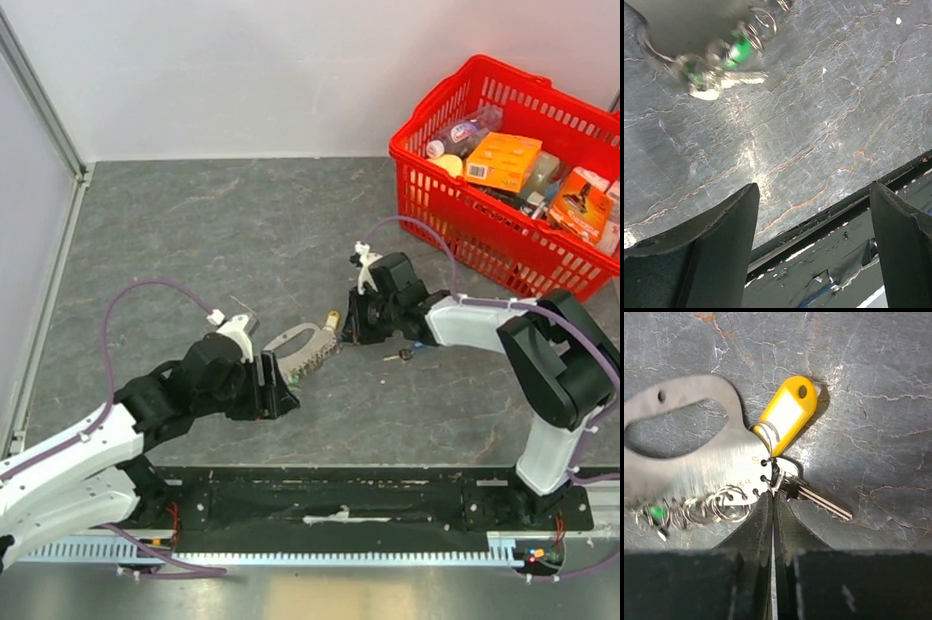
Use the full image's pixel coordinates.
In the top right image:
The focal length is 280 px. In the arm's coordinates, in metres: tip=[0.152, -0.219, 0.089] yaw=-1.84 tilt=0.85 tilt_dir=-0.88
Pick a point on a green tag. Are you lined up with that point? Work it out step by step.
Green tag: at (737, 51)
Going straight down, the gripper lands at: (757, 159)
Gap right in the picture: about -0.012 m
Gap up in the picture: about 0.079 m
Picture right, in the arm's axes = (cos(yaw), sin(yaw)) = (cos(-1.84), sin(-1.84)) = (-0.266, -0.964)
Picture up, in the arm's axes = (-sin(yaw), cos(yaw)) = (0.964, -0.266)
Move = gap right * picture right + gap up * picture up = -0.012 * (-0.266, -0.964) + 0.079 * (0.964, -0.266) = (0.079, -0.009) m
Target = tip + move = (0.152, -0.219) + (0.079, -0.009) = (0.231, -0.228) m
Distance to move = sqrt(0.079^2 + (-0.009)^2) = 0.080 m
Lined up (within 0.02 m)? 0.080 >= 0.02, so no
